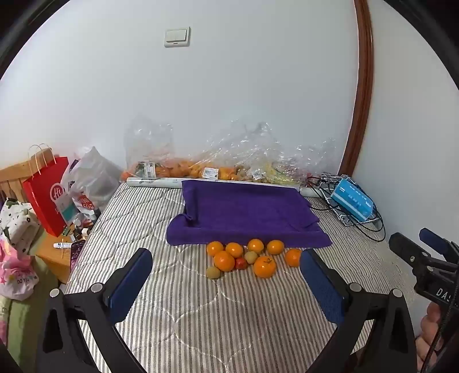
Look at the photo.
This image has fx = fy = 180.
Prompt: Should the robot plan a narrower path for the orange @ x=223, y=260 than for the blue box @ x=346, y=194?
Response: Yes.

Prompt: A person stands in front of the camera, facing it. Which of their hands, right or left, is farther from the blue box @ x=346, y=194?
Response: Right.

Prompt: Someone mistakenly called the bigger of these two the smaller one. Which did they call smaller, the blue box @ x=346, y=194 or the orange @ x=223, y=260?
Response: The blue box.

